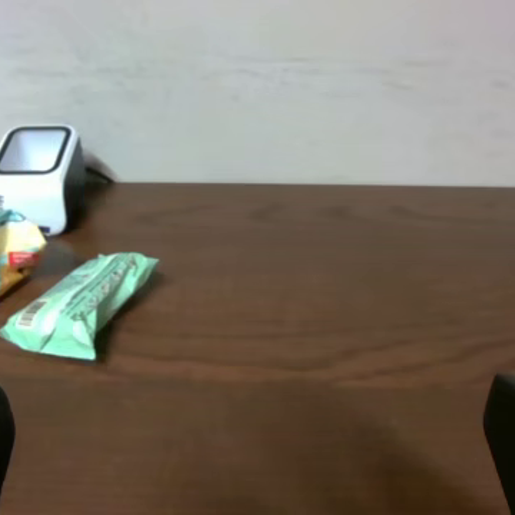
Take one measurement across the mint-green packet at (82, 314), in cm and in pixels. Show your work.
Actual span ≈ 12.8 cm
Edge pixels: (34, 351), (157, 260)
Span in pixels = sqrt((157 - 34)^2 + (351 - 260)^2) = 153 px
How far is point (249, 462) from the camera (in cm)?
26.4
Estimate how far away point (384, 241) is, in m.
0.478
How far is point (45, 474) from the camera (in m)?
0.260
